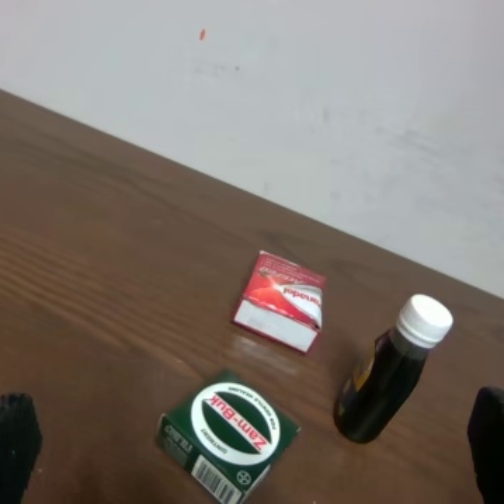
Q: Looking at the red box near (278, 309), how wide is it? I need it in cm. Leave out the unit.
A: 6.5
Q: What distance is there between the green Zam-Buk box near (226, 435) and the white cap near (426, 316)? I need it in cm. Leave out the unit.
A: 13.8
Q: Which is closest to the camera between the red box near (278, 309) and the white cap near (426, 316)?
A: white cap
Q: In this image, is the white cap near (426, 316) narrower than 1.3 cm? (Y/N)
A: N
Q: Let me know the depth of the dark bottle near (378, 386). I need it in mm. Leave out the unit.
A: 298
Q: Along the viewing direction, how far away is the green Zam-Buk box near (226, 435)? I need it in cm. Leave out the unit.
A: 25.6
